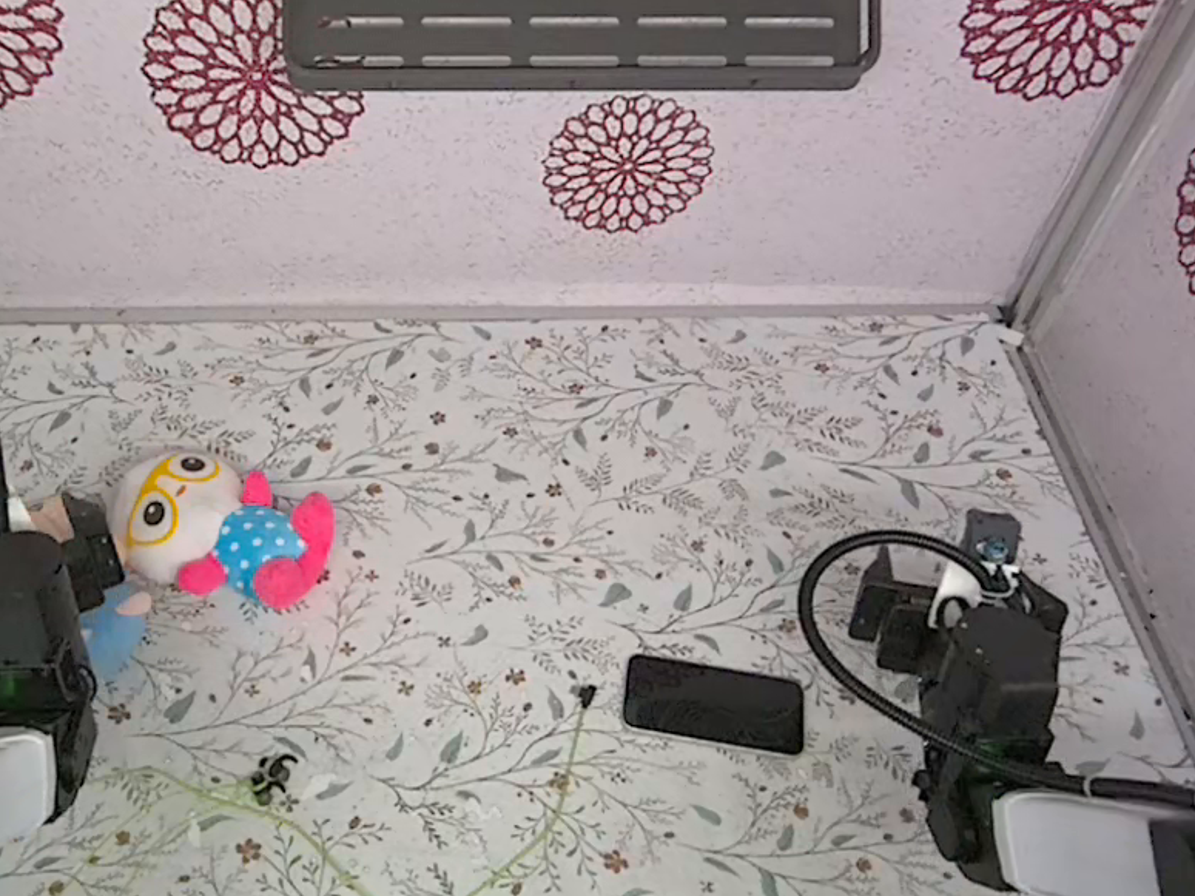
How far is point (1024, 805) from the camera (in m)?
0.647
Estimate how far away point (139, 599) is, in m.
0.952
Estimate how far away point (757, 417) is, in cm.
115.2
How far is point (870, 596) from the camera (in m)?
0.846
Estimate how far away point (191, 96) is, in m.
1.081
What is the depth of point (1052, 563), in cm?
104.1
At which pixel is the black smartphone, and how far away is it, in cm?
(656, 688), 97.9 cm
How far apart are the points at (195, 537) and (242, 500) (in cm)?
5.4
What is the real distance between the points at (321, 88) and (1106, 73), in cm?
73.2
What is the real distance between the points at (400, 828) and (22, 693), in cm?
32.6
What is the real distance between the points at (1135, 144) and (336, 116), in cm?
75.6
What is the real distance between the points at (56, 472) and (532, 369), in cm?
48.8
